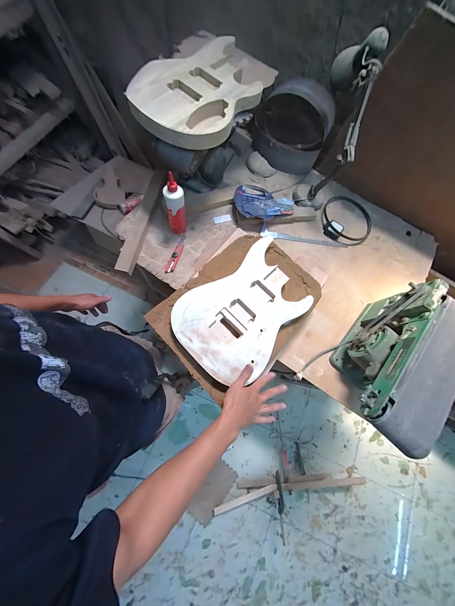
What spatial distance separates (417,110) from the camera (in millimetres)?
637

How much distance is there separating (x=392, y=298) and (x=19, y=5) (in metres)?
1.730

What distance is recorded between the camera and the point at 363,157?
834 mm

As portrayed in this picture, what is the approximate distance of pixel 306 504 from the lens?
1.152 metres

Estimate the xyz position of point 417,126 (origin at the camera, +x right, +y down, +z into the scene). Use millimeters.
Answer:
(646, -601, 669)

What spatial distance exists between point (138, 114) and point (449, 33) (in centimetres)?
81.3

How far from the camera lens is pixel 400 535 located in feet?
3.689

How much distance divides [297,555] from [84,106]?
2716 mm

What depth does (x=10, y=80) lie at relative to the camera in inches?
37.83

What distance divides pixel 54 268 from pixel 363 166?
189.2cm

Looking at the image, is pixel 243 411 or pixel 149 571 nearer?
pixel 243 411

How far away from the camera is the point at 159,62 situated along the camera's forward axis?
22.75 inches

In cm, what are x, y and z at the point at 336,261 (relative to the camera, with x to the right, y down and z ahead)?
(45.8, -17.6, 83.1)

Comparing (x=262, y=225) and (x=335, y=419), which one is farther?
(x=335, y=419)

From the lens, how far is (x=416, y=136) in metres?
0.695

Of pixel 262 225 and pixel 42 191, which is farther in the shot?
pixel 42 191

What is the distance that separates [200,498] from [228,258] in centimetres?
131.1

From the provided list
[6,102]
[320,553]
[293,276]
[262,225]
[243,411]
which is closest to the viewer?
[243,411]

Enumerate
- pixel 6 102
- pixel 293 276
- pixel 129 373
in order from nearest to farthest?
pixel 129 373, pixel 293 276, pixel 6 102

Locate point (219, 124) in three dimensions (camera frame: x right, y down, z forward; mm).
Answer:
(-22, -501, 553)

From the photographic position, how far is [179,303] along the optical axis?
56.4 cm

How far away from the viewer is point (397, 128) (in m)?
0.699

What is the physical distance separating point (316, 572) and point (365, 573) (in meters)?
0.274
